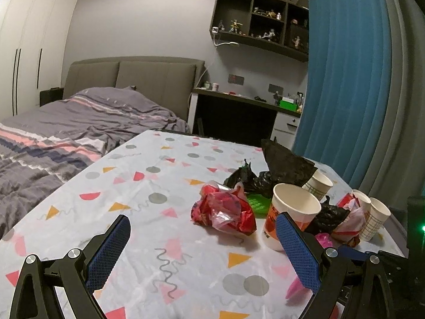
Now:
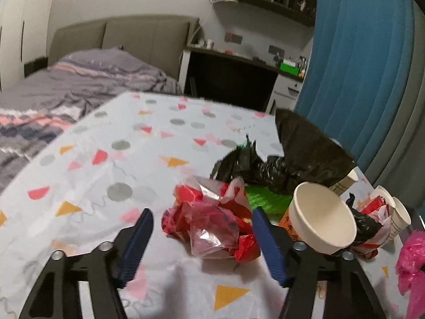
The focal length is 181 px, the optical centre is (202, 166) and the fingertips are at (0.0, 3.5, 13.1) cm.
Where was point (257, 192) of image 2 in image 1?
[254, 197]
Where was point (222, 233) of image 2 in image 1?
[231, 214]
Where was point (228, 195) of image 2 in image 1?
[234, 189]
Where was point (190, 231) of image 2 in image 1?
[210, 214]
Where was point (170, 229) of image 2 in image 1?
[196, 218]
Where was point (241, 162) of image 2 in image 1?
[241, 177]
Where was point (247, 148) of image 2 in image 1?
[245, 167]
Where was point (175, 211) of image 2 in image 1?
[201, 202]
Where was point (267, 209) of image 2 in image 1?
[262, 209]
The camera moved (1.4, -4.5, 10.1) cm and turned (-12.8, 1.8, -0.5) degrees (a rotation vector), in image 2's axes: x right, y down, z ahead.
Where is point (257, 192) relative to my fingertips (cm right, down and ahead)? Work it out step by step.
Same point in image 1: (254, 197)
Lens distortion: small
With the camera's turn undone = (254, 197) rotated by (12.8, -1.8, 0.5) degrees = (247, 157)
Parallax in y = 157 - 192 = -35 px
Pixels from centre = 157 - 166 = -9 px
Depth = (focal length × move down - pixels from centre × move ahead) / parallax = (181 × (-4.5) - (-9) × 10.1) / (-35) = (-814.5 - (-90.9)) / (-35) = -723.6 / (-35) = 20.7 cm
Right of the camera ≈ 6.5 cm
Down from the camera ≈ 3.0 cm
From the fingertips = (right, down, depth) - fingertips = (6.5, 3.0, 20.7) - (0.0, 3.5, 13.1) = (6.5, -0.5, 7.6) cm
If I closed now, would that point be between the fingertips? no
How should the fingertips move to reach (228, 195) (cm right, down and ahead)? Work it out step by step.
Same point in image 1: (234, 189)
Lens distortion: small
With the camera's turn undone = (234, 189) rotated by (12.8, -1.8, 0.5) degrees = (228, 149)
Parallax in y = 149 - 195 = -46 px
Pixels from centre = 149 - 166 = -17 px
Depth = (focal length × move down - pixels from centre × move ahead) / parallax = (181 × (-4.5) - (-17) × 10.1) / (-46) = (-814.5 - (-171.7)) / (-46) = -642.8 / (-46) = 14.0 cm
Right of the camera = (x - centre x) × depth / focal length = (228 - 202) × 14.0 / 181 = 2.0 cm
Down from the camera = (y - centre y) × depth / focal length = (195 - 166) × 14.0 / 181 = 2.2 cm
From the fingertips = (right, down, depth) - fingertips = (2.0, 2.2, 14.0) - (0.0, 3.5, 13.1) = (2.0, -1.3, 0.9) cm
If I closed now, would that point be between the fingertips? maybe
